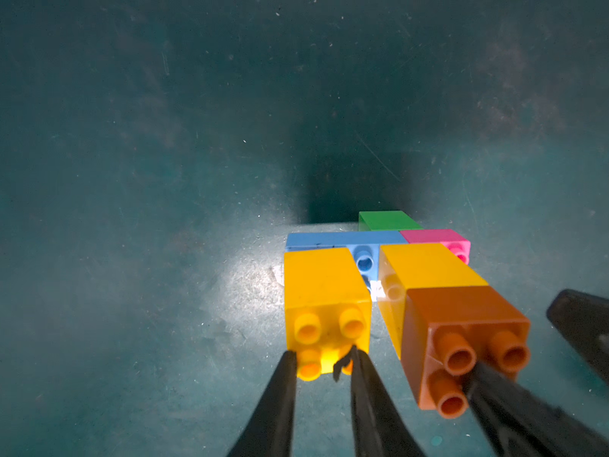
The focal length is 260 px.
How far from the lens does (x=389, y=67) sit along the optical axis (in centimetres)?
15.0

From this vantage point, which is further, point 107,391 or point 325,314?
point 107,391

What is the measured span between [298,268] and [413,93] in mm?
126

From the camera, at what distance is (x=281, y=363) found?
87 millimetres

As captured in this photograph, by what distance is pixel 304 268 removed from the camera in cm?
11.1

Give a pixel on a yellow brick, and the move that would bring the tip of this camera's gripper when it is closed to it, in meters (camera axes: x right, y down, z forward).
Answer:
(322, 284), offset (-0.001, -0.028, 0.004)

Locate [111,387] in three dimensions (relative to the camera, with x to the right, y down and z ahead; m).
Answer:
(-0.156, 0.121, 0.224)

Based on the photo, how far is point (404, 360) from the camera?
0.320 feet

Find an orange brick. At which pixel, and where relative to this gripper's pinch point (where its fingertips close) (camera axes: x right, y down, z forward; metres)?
(465,312), offset (0.045, -0.023, -0.015)

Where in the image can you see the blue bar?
(338, 239)

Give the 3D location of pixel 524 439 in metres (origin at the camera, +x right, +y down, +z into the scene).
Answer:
(0.059, 0.053, 0.065)

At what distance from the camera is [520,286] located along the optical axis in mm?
189

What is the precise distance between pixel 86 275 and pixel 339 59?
0.221 m

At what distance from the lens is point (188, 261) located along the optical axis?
0.190 meters

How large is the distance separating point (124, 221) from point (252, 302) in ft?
0.334

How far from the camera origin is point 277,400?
7.2 cm

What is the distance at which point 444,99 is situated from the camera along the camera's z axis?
154 mm

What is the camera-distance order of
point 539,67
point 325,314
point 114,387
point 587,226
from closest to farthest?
point 325,314 < point 539,67 < point 587,226 < point 114,387

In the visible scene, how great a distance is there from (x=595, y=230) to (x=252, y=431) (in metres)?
0.260

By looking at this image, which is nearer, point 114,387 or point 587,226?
point 587,226
